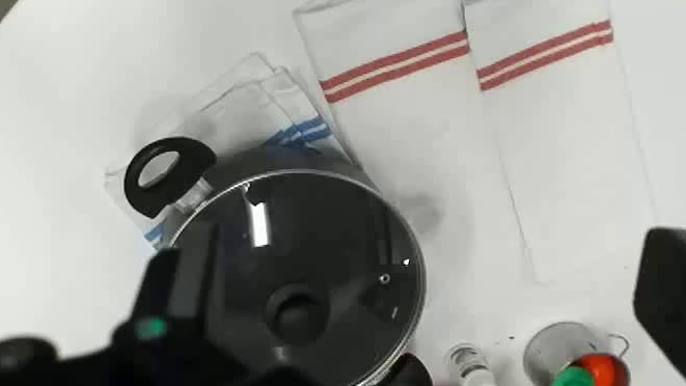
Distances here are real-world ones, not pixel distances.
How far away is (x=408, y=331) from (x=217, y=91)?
29.5cm

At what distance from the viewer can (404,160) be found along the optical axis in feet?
2.57

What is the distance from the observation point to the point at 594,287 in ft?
2.94

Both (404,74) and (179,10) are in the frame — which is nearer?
(179,10)

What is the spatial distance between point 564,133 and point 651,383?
36.2 centimetres

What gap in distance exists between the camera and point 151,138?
2.390 feet

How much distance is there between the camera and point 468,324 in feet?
2.88

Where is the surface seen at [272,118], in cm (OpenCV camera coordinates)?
(-7.0, -7.3, 73.9)

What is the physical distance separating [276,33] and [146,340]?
0.63m

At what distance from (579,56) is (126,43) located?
44.7 centimetres

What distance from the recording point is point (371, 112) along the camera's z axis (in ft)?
2.49

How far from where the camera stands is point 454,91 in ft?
2.51

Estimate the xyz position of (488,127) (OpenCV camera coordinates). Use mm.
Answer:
(147, -68, 789)

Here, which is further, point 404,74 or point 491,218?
point 491,218

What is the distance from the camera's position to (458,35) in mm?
746

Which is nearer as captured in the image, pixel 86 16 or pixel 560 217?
pixel 86 16

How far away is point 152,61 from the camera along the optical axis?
2.303 feet

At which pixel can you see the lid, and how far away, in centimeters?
(325, 239), 68.3 centimeters
